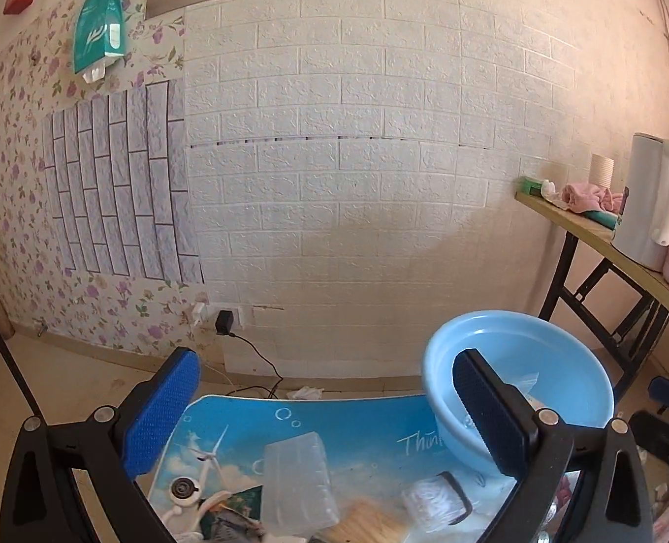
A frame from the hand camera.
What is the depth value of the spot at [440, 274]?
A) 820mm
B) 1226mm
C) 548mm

A) 820mm

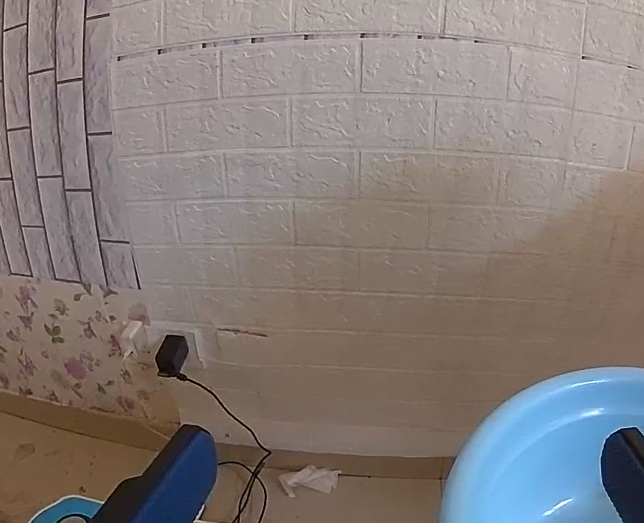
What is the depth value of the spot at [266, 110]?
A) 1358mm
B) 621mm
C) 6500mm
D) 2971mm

B) 621mm

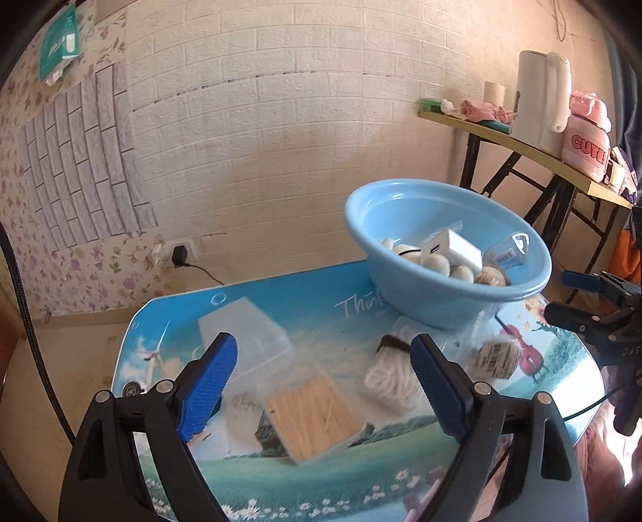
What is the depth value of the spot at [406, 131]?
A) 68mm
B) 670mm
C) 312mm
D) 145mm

B) 670mm

